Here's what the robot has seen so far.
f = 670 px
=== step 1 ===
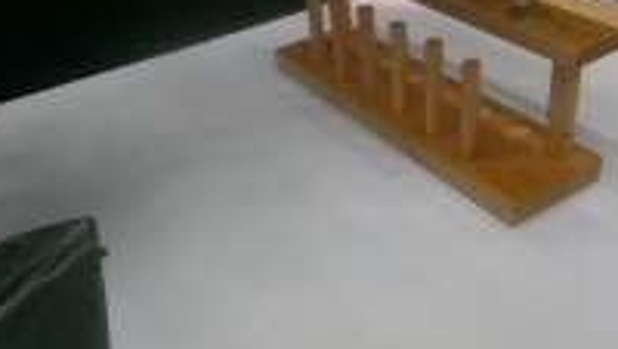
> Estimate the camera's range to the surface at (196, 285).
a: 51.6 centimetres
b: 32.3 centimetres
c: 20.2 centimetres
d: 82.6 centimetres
b
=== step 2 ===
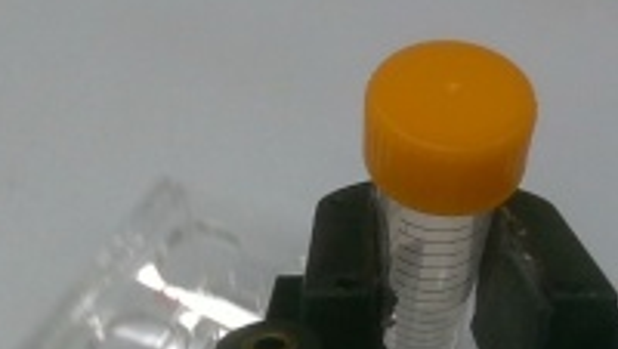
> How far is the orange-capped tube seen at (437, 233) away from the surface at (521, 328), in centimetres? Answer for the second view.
1.6 centimetres
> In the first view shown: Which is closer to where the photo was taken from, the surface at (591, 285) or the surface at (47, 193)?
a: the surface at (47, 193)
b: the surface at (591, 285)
b
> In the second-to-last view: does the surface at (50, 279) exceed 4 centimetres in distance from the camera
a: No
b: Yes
b
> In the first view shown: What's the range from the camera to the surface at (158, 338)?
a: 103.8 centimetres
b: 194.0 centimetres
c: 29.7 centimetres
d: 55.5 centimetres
c
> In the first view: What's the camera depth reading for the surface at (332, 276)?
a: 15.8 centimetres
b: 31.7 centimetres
b
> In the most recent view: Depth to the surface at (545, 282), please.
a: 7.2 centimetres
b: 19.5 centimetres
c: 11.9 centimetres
a
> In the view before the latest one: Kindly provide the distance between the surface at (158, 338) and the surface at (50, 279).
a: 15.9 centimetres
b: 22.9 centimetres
b
